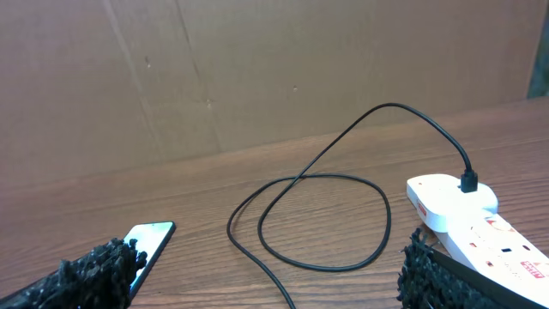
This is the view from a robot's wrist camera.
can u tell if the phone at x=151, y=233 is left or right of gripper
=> Left.
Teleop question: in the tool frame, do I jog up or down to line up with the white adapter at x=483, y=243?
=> Down.
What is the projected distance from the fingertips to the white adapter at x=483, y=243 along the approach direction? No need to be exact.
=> 13 centimeters.
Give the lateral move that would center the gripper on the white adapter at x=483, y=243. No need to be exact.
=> Right 20 centimeters.
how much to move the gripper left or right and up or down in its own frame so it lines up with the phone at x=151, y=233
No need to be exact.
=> Left 18 centimeters / down 21 centimeters.
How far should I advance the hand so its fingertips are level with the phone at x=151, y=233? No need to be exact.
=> 26 centimeters.
